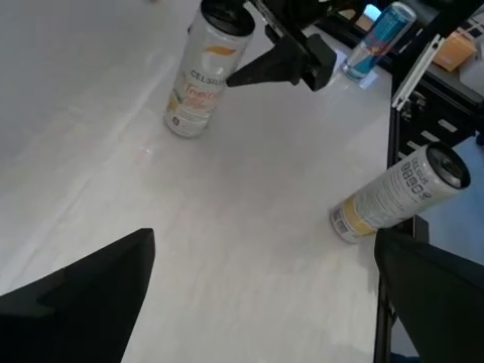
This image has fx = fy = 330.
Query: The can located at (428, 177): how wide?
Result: ~5.6 centimeters
